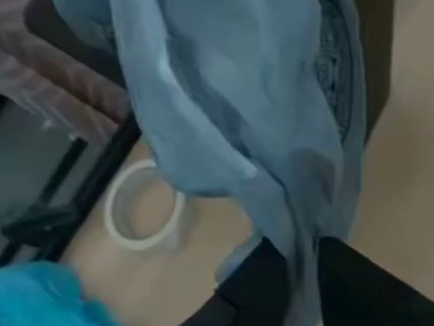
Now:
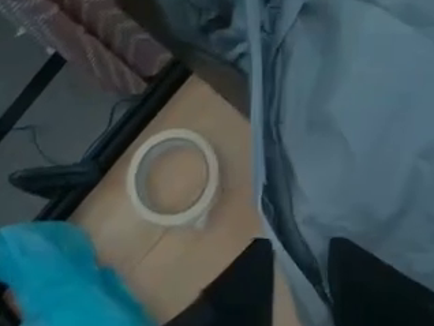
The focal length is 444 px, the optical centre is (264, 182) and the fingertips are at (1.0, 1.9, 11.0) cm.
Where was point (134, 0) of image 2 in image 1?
[44, 25]
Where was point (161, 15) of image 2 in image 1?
[74, 34]
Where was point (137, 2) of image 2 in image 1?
[48, 26]
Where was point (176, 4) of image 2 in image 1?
[80, 20]
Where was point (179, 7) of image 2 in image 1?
[85, 24]
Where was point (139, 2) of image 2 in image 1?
[51, 26]
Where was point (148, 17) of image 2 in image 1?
[64, 40]
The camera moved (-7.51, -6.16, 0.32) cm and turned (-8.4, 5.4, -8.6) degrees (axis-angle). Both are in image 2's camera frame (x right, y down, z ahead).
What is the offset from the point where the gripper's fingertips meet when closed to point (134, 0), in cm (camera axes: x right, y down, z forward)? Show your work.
In image 1: (44, 25)
Lens distortion: small
Corrected for the turn = (44, 25) rotated by (8.4, -5.4, 8.6) degrees = (5, -103)
Shift in x = 5 − 134 = -129 px
Pixels from centre = 5 − 264 = -259 px
Depth = (focal length × move right − pixels from centre × move ahead) / shift = (444 × (-7.51) − (-259) × 0.32) / (-129) = (-3334.44 − (-82.88)) / (-129) = -3251.56 / (-129) = 25.2 cm
Right of the camera = (x − centre x) × depth / focal length = (134 − 264) × 25.2 / 444 = -7.4 cm
Down from the camera = (y − centre y) × depth / focal length = (0 − 182) × 25.2 / 444 = -10.3 cm
Offset = (right, down, depth) − fingertips = (-7.4, -10.3, 25.2) − (1.0, 1.9, 11.0) = (-8.4, -12.2, 14.2) cm
Would the fingertips close on that exact spot? no
